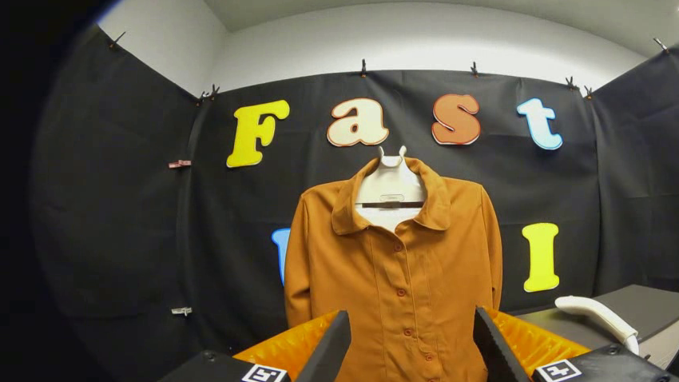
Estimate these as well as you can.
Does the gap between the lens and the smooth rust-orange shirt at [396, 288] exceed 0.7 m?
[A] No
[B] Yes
[A]
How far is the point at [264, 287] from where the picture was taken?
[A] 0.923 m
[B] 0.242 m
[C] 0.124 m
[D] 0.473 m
[A]
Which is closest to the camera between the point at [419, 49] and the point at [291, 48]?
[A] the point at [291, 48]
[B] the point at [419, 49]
[B]
